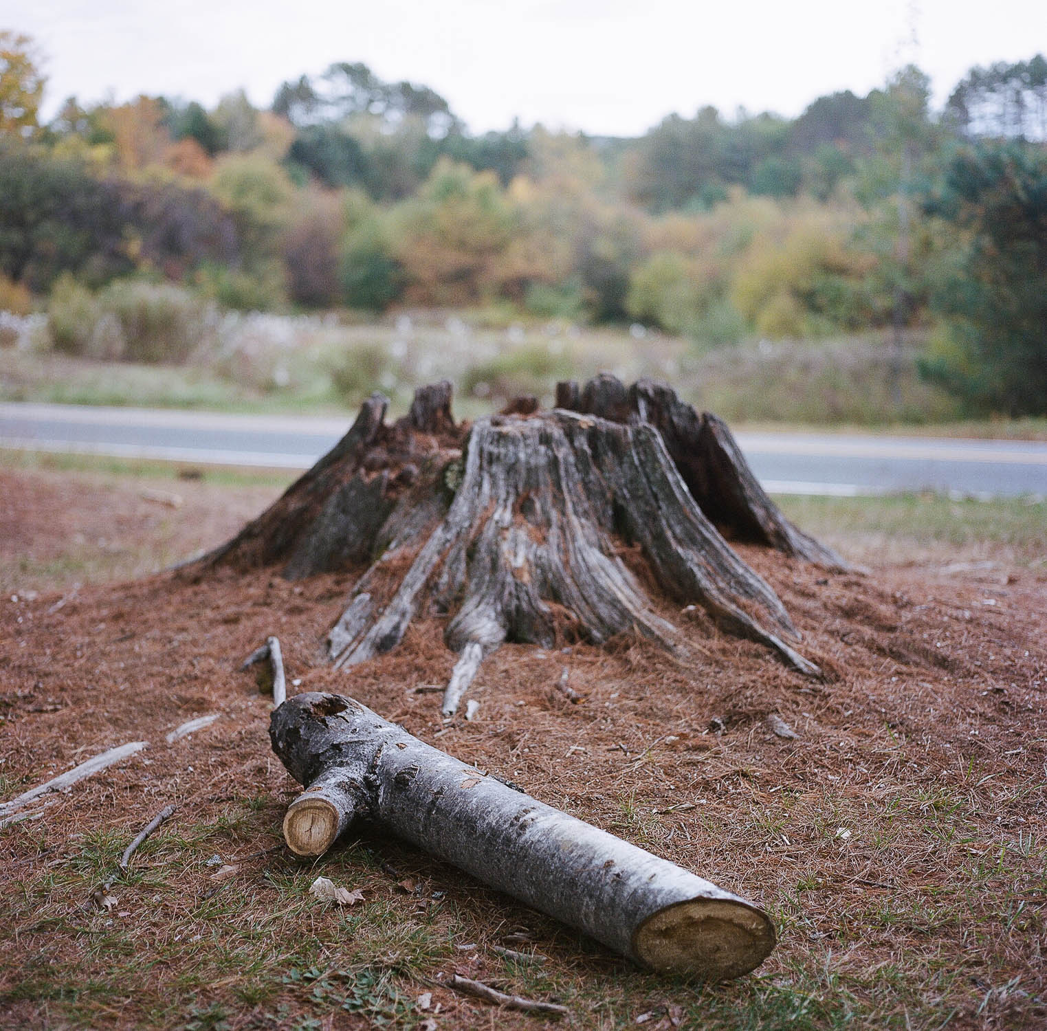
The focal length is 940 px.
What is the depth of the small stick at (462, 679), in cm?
379.5
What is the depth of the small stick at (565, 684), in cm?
371.5
